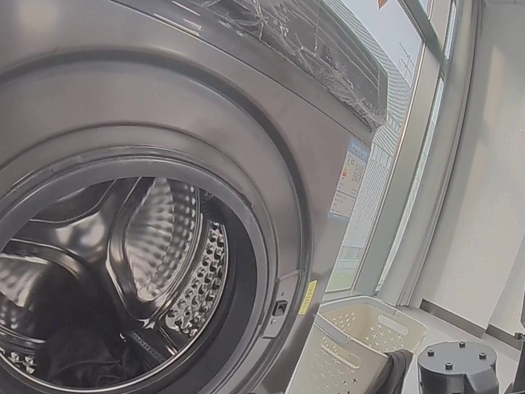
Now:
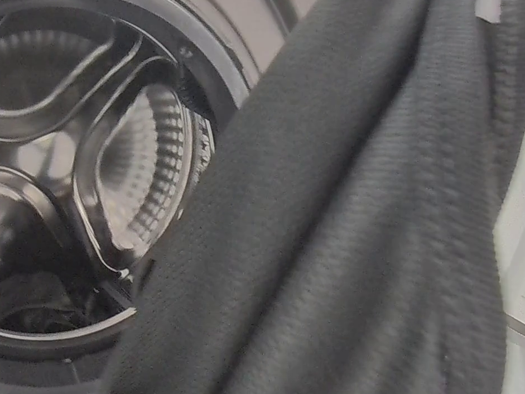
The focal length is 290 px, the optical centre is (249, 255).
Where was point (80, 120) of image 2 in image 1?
[113, 200]
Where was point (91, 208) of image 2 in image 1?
[119, 272]
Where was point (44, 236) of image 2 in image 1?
[76, 289]
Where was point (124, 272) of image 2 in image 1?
[146, 321]
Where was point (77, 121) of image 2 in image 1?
[110, 201]
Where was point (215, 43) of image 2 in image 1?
[230, 191]
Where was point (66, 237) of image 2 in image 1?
[95, 289]
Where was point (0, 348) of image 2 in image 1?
out of view
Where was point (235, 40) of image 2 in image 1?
[245, 182]
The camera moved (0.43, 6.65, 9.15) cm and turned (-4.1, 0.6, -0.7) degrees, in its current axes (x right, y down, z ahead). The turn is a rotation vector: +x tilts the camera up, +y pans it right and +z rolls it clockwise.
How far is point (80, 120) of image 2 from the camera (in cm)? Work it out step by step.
Same point in image 1: (113, 200)
Lens distortion: too large to triangulate
Depth by eye ~ 36.0 cm
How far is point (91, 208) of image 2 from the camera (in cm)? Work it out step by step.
Same point in image 1: (119, 272)
Lens distortion: too large to triangulate
Depth by eye ~ 43.2 cm
